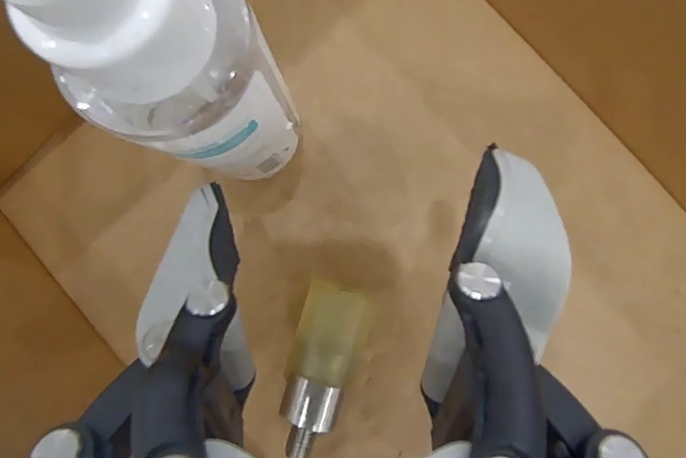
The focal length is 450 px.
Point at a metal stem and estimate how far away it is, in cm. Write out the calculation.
Location: (326, 352)
Endpoints: (289, 366), (346, 382)
Span in pixels = √((346 - 289)² + (382 - 366)²) = 59 px
Real span ≈ 2.1 cm
Depth = focal length · real span / span in pixels = 450 · 2.1 / 59 = 16.0 cm
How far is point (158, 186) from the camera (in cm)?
17.4
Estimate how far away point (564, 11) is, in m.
0.152
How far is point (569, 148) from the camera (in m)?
0.174
